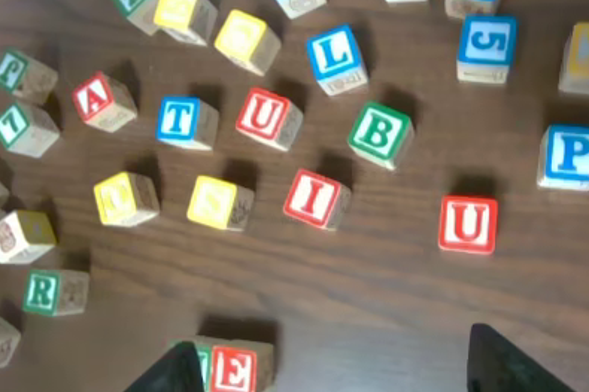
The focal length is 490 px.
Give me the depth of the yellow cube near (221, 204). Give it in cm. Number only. 31.7
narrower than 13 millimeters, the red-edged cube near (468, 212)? no
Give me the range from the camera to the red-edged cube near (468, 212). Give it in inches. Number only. 10.8
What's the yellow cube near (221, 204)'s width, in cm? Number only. 3.9
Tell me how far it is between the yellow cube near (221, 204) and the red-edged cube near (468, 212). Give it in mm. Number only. 155
